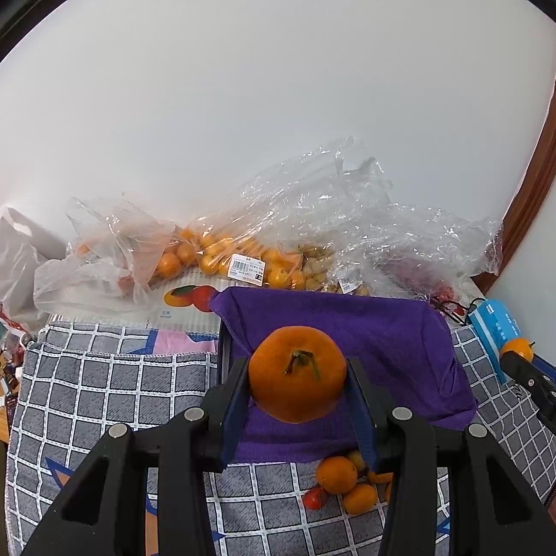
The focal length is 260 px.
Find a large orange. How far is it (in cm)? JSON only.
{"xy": [297, 367], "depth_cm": 9.5}
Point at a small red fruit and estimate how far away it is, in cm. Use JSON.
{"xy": [317, 497], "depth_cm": 19.5}
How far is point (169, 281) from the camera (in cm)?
36.8
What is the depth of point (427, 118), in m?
0.337
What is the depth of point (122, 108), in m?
0.249
